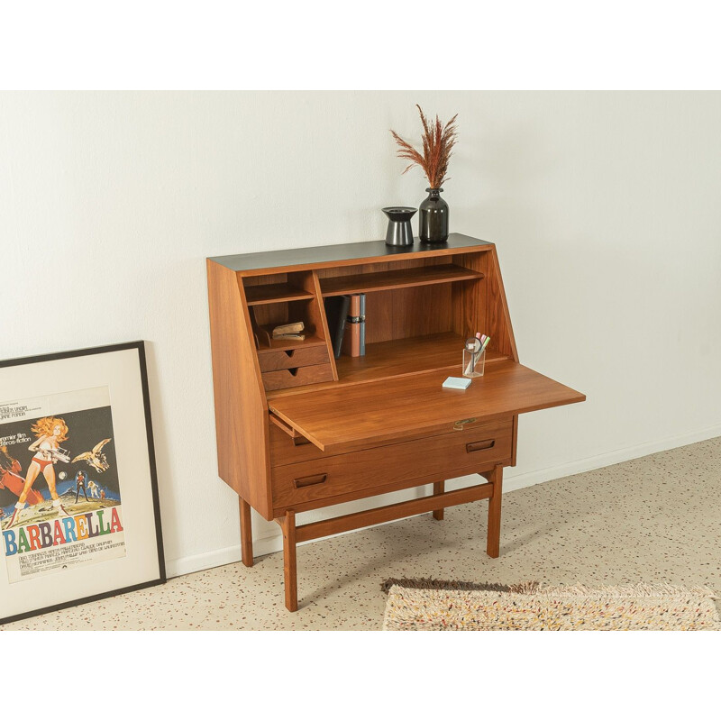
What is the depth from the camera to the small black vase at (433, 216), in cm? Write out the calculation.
Edge pixels: (433, 188), (433, 244)
Real size parallel to the image plane ~ 21.0 cm
Apparent size = 244 - 188 = 56 px
Focal length ~ 880 px
Distance from the camera = focal length * real size / apparent size = 880 * 21.0 / 56 = 330.0 cm
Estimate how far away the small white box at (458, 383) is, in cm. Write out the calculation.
Edge pixels: (442, 383), (470, 384)
Real size parallel to the image plane ~ 9.7 cm
Apparent size = sqrt((470 - 442)**2 + (384 - 383)**2) = 28 px
Distance from the camera = focal length * real size / apparent size = 880 * 9.7 / 28 = 304.9 cm
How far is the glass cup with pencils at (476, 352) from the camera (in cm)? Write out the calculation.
Edge pixels: (479, 332), (470, 378)
Real size parallel to the image plane ~ 16.7 cm
Apparent size = sqrt((479 - 470)**2 + (378 - 332)**2) = 47 px
Distance from the camera = focal length * real size / apparent size = 880 * 16.7 / 47 = 312.7 cm
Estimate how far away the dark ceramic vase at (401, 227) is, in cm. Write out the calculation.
Edge pixels: (399, 206), (399, 247)
Real size parallel to the image plane ~ 15.2 cm
Apparent size = 247 - 206 = 41 px
Distance from the camera = focal length * real size / apparent size = 880 * 15.2 / 41 = 326.2 cm
